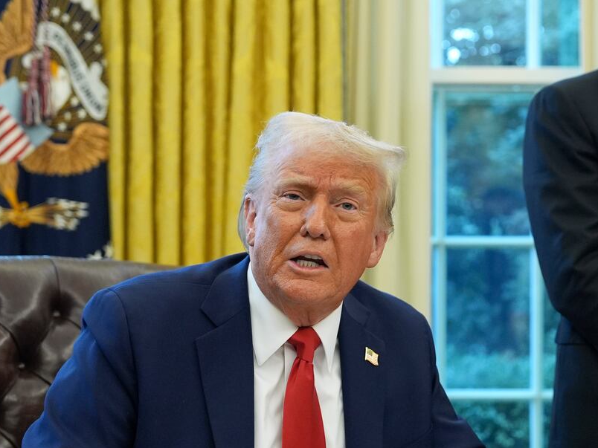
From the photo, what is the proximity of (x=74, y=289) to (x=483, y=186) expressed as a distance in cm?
209

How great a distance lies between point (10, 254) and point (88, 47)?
666 mm

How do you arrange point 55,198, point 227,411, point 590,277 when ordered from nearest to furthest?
point 227,411 → point 590,277 → point 55,198

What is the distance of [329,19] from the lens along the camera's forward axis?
3.57 m

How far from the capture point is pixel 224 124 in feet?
11.7

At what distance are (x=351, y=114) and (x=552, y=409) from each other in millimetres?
1509

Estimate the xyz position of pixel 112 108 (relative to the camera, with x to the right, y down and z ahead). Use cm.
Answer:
(-56, -35, 347)

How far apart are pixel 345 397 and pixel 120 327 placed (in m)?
0.37

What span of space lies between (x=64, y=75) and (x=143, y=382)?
1949 millimetres

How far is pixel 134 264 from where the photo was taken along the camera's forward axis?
7.67 feet

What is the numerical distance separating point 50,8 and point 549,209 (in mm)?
1713

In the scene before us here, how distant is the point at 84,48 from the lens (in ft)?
11.3

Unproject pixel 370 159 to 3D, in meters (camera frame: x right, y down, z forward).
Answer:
(0.12, -0.10, 1.79)

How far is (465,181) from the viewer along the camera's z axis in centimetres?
397

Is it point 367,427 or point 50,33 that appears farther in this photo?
point 50,33

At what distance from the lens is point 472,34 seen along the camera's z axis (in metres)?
3.98

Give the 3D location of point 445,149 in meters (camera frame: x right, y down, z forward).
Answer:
(0.52, -0.27, 3.98)

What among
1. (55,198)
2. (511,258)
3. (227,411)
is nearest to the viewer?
(227,411)

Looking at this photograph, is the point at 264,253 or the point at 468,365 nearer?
the point at 264,253

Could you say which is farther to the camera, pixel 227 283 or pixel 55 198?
pixel 55 198

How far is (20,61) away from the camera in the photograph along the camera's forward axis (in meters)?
3.37

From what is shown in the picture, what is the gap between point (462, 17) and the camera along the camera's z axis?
3.98 meters

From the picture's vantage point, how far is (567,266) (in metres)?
2.37
